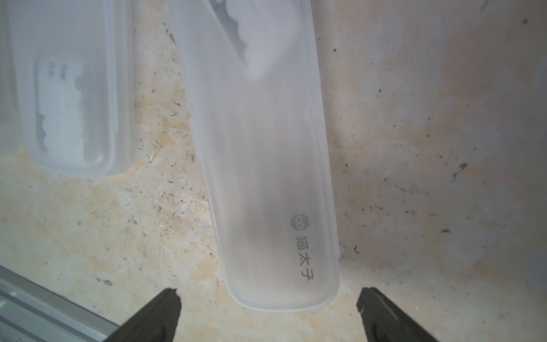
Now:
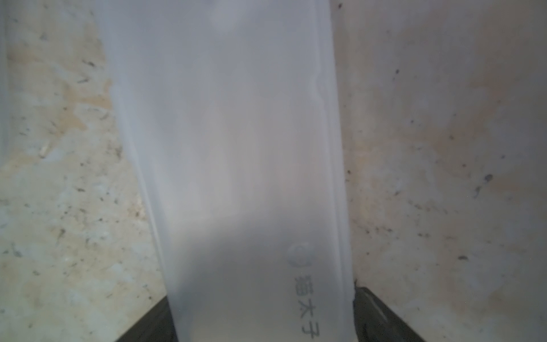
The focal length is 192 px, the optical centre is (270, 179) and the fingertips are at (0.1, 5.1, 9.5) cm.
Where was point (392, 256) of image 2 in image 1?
[384, 228]
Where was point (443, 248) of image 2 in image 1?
[428, 223]
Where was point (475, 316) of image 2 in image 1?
[461, 281]
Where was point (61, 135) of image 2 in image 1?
[160, 148]
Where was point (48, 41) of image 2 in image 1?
[155, 93]
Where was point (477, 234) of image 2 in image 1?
[457, 211]
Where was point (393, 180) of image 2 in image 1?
[381, 170]
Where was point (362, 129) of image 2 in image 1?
[354, 133]
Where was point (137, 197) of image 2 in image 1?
[203, 186]
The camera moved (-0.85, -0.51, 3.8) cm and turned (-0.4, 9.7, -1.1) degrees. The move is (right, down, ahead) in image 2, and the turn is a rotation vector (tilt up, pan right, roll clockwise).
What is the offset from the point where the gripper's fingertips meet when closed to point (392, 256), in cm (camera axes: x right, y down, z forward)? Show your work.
Match in image 1: (384, 228)
Lens distortion: small
Corrected for the turn = (384, 228) rotated by (0.4, -9.7, 1.1) degrees = (343, 224)
Disparity in x = 343 - 392 = -49 px
Pixels from centre = 343 - 270 = 73 px
Depth = (focal length · move right - pixels from centre · move ahead) / disparity = (192 · (-0.85) - 73 · 3.8) / (-49) = (-163.2 - 277.4) / (-49) = -440.6 / (-49) = 9.0 cm
Right of the camera ≈ 5.7 cm
Down from the camera ≈ 3.4 cm
Offset = (right, down, depth) - fingertips = (5.7, 3.4, 9.0) - (0.1, 5.1, 9.5) = (5.6, -1.7, -0.5) cm
Between the fingers? no
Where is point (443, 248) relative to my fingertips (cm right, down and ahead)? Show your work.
Match in image 1: (428, 223)
Lens distortion: small
Corrected for the turn = (428, 223) rotated by (0.4, -9.7, 1.1) degrees = (379, 219)
Disparity in x = 379 - 443 = -64 px
Pixels from centre = 379 - 270 = 109 px
Depth = (focal length · move right - pixels from centre · move ahead) / disparity = (192 · (-0.85) - 109 · 3.8) / (-64) = (-163.2 - 414.2) / (-64) = -577.4 / (-64) = 9.0 cm
Right of the camera ≈ 8.2 cm
Down from the camera ≈ 3.0 cm
Offset = (right, down, depth) - fingertips = (8.2, 3.0, 9.0) - (0.1, 5.1, 9.5) = (8.1, -2.1, -0.5) cm
Between the fingers? no
